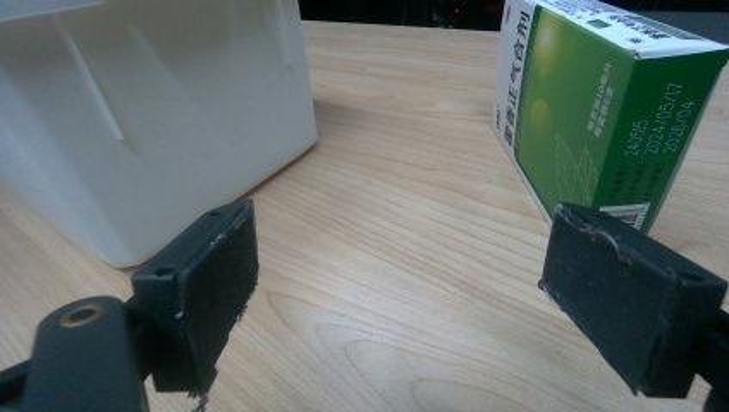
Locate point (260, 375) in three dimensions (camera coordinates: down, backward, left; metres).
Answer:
(0.065, -0.141, 0.039)

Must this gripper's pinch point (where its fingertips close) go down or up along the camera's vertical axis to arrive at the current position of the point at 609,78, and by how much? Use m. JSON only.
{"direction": "up", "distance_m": 0.051}

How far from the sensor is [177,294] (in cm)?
6.2

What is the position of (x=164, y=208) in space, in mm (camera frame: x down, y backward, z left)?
(2, -187, 100)

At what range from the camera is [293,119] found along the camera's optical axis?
0.801 ft

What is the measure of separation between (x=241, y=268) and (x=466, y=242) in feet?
0.423

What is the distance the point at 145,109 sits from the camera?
0.163m

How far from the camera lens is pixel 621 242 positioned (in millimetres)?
70

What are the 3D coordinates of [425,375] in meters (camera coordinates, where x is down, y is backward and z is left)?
(0.062, -0.136, -0.023)

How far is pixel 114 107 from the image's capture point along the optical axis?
0.152 m

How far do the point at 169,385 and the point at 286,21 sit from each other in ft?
0.660

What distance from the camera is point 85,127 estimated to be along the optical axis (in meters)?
0.146

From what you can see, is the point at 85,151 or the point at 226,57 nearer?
the point at 85,151

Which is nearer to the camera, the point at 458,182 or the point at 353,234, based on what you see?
the point at 353,234

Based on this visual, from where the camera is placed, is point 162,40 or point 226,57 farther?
point 226,57

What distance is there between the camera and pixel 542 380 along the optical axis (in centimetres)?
13.1

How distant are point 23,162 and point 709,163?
34.6 cm

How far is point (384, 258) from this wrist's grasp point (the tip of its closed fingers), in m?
0.074

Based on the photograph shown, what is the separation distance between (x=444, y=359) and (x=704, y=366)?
0.089m

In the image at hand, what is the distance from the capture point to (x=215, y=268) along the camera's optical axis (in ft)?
0.241

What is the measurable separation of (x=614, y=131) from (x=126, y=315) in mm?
150

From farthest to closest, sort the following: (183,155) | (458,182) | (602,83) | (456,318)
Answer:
1. (458,182)
2. (183,155)
3. (456,318)
4. (602,83)

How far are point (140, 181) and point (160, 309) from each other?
13.3cm

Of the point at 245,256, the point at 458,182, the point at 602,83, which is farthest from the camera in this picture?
the point at 458,182

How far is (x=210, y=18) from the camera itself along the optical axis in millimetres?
175

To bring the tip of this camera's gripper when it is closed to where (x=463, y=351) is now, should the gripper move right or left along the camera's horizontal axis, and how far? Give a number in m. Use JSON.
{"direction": "right", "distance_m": 0.029}

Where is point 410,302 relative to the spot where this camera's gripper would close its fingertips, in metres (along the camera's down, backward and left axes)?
(0.036, -0.049, -0.011)
